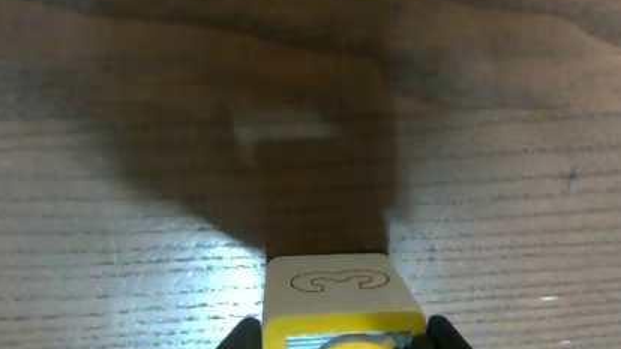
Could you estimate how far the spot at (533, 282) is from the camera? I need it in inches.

It's roughly 4.9 inches from the lens.

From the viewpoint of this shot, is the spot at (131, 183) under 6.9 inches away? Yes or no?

yes

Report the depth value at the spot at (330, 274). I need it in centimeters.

The camera is 10.3 centimeters from the spot at (330, 274).

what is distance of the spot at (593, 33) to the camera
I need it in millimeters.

Estimated at 102 millimeters.

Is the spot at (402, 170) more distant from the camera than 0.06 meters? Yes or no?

yes

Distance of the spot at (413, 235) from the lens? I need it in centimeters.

11.6 centimeters or so.

